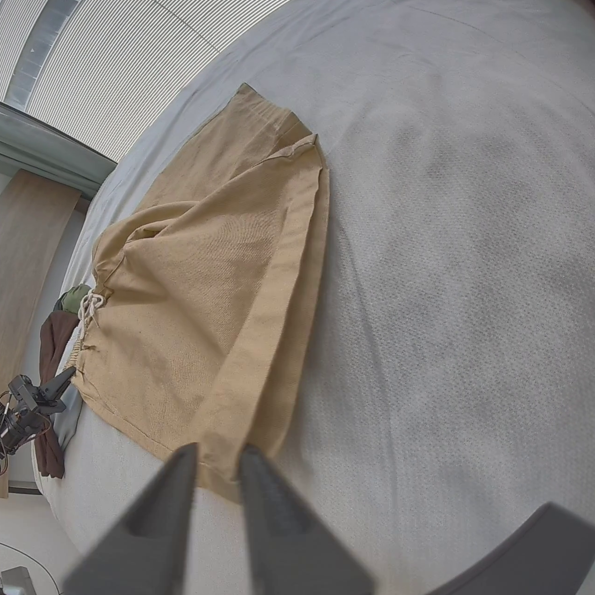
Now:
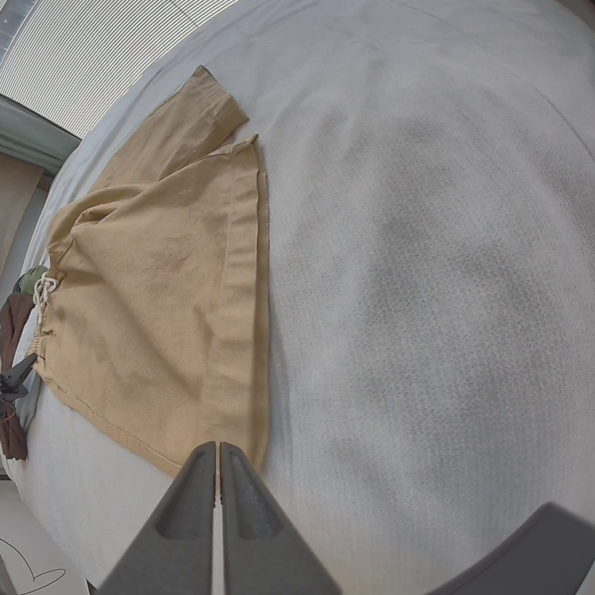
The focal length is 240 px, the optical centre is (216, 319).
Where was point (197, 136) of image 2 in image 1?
[259, 151]
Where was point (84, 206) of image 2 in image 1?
[135, 224]
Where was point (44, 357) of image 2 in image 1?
[84, 371]
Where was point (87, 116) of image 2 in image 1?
[121, 141]
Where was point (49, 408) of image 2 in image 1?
[91, 427]
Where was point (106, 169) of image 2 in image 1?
[153, 189]
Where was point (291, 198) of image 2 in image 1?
[375, 212]
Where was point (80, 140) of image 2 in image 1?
[116, 164]
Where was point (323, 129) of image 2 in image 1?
[397, 143]
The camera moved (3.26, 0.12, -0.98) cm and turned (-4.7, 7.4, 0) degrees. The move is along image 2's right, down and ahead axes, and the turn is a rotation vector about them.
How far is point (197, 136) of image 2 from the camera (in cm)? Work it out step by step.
In image 1: (259, 151)
Lens distortion: too large to triangulate
Estimated depth ~ 18.7 cm
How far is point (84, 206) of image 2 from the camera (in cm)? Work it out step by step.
In image 1: (135, 224)
Lens distortion: too large to triangulate
Estimated depth ~ 27.2 cm
